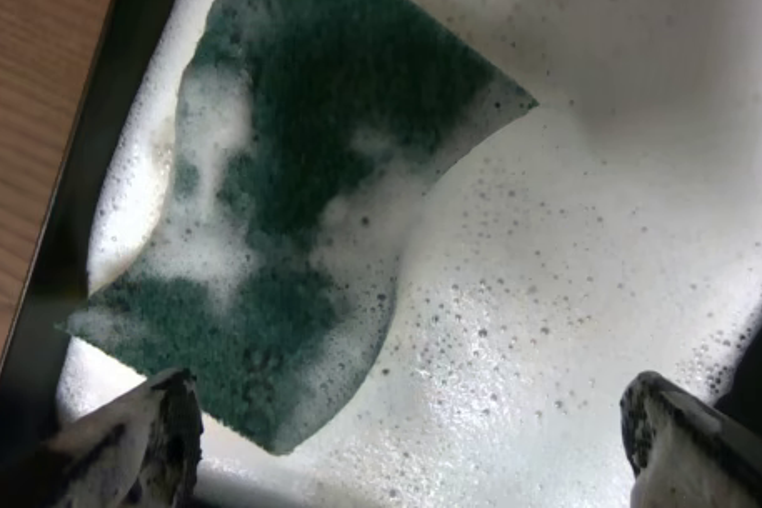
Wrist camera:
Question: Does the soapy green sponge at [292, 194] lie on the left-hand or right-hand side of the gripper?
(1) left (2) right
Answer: (1) left

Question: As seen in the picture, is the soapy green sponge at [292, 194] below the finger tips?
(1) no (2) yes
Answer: (1) no

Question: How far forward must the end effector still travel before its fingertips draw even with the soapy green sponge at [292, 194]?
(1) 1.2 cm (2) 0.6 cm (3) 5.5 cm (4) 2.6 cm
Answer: (3) 5.5 cm

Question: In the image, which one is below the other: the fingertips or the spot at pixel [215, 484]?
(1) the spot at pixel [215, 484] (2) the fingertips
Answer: (1) the spot at pixel [215, 484]

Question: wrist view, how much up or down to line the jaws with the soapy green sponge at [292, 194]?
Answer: 1.5 cm up

